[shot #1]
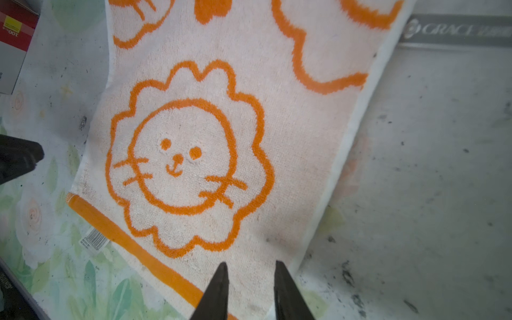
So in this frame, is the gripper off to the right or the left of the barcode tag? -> Right
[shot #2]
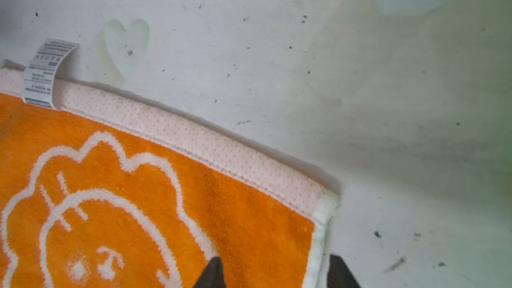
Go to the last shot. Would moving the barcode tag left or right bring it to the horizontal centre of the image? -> Right
